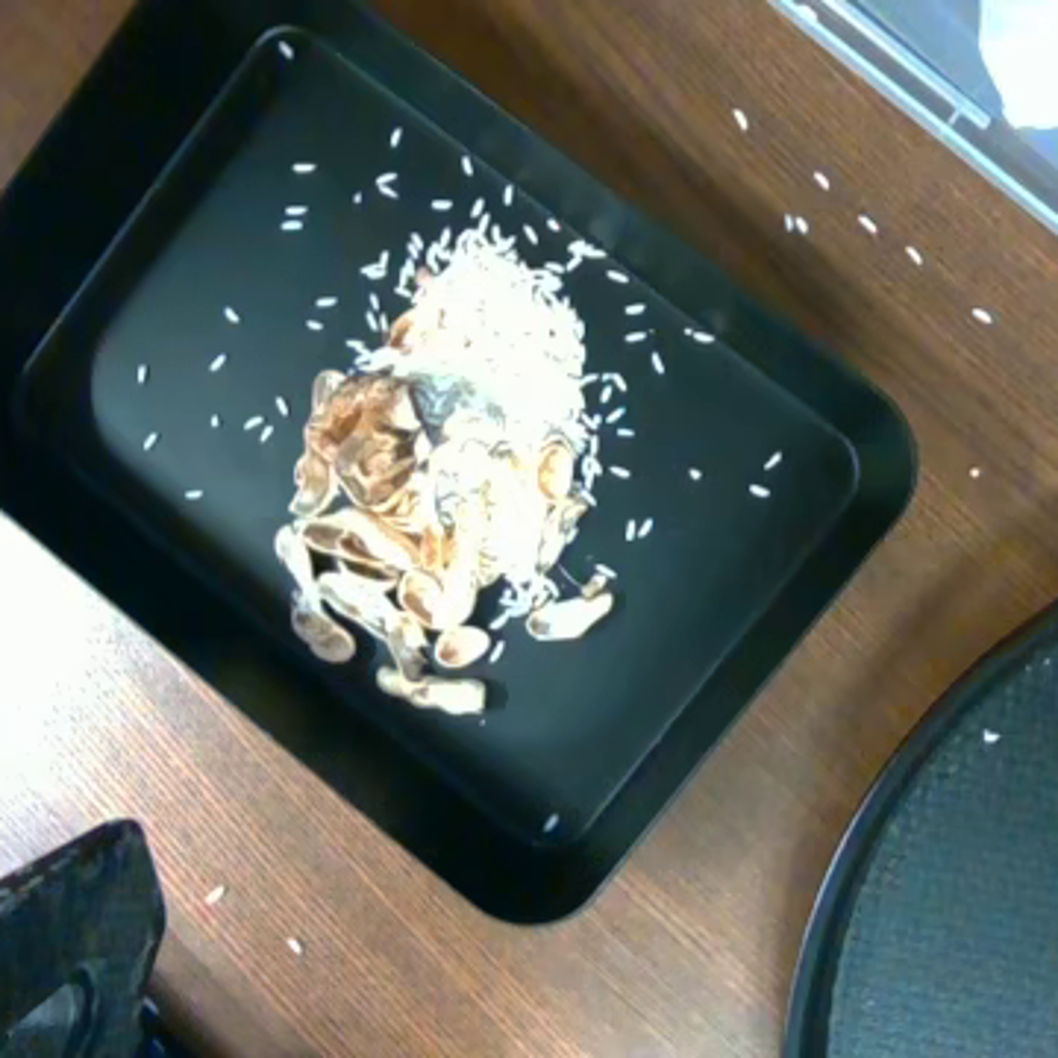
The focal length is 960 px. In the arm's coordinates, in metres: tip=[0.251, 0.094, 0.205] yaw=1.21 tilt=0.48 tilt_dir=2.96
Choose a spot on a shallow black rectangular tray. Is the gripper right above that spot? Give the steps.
Shallow black rectangular tray: pixel (133, 277)
Going straight down, the gripper lands at: (684, 646)
Error right in the picture ≈ -0.189 m
Error up in the picture ≈ 0.122 m
Picture right, in the arm's axes = (cos(yaw), sin(yaw)) = (cos(1.21), sin(1.21)) = (0.353, 0.936)
Picture up, in the arm's axes = (-sin(yaw), cos(yaw)) = (-0.936, 0.353)
Move = error right × picture right + error up × picture up = -0.189 × (0.353, 0.936) + 0.122 × (-0.936, 0.353) = (-0.181, -0.134) m
Goal = tip + move = (0.251, 0.094) + (-0.181, -0.134) = (0.070, -0.040) m
Length of the move = √((-0.181)² + (-0.134)²) = 0.225 m
Lined up (within 0.02 m)? 0.225 ≥ 0.02, so no
